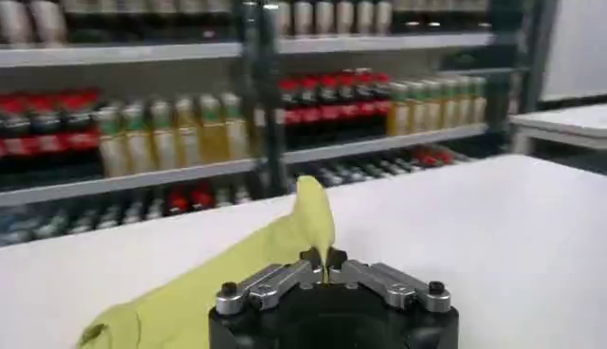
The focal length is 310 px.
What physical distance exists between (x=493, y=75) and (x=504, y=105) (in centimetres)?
13.1

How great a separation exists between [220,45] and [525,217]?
2.863 feet

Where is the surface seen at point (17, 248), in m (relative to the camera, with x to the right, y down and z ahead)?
(-0.400, 0.098, 0.434)

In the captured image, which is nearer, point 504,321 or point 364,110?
point 504,321

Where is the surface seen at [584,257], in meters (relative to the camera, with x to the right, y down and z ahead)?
(0.320, 0.090, 0.355)

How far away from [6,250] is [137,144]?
0.544 metres

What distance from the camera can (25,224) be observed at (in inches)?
37.31

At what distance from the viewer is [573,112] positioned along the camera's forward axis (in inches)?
47.36

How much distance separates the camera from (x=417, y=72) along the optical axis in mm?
1544

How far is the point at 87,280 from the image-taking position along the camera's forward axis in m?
0.357

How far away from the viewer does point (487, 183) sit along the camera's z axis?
1.892 feet

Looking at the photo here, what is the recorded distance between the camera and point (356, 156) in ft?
4.626

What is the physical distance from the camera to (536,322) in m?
0.270

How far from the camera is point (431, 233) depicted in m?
0.420

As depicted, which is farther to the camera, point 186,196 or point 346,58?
point 346,58

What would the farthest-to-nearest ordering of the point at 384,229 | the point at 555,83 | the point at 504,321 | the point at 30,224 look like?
the point at 555,83
the point at 30,224
the point at 384,229
the point at 504,321

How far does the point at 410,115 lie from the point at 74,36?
110.6 centimetres
